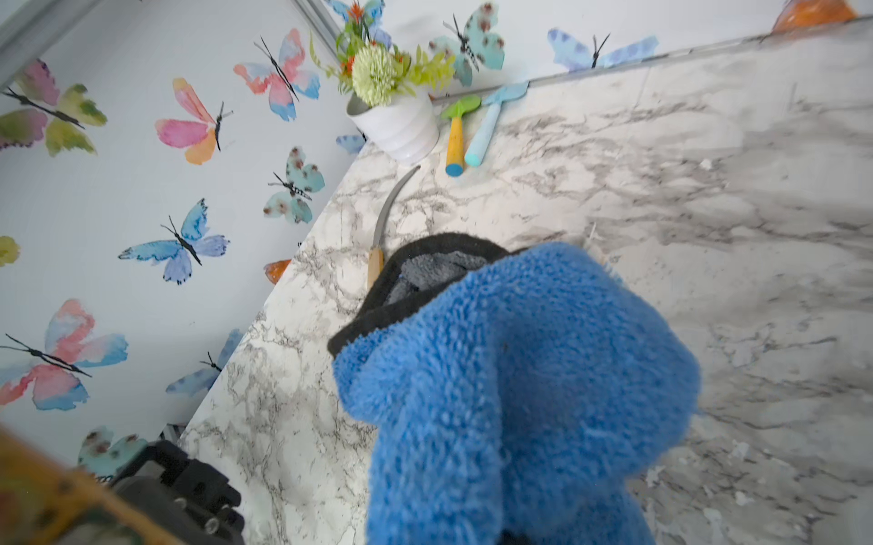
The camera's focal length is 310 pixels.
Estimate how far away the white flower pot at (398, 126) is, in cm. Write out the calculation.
Actual size: about 12.3 cm
Opposite edges: (361, 130), (437, 125)
Size in the image = sqrt((437 - 361)^2 + (130 - 125)^2) = 76 px
Distance from the camera = focal length * actual size / size in the image = 310 * 12.3 / 76 = 50.2 cm
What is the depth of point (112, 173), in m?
0.45
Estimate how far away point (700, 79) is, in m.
0.33
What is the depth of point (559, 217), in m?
0.33
